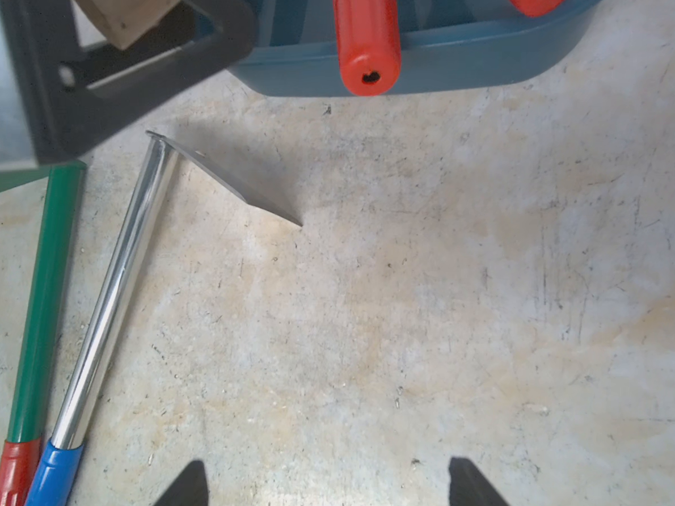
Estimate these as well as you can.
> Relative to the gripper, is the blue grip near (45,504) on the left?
yes
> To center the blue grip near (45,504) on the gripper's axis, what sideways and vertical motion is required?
22.1 cm left, 20.6 cm down.
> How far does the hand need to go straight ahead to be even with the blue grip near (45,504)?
11.5 cm.
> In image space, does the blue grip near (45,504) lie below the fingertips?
Yes.
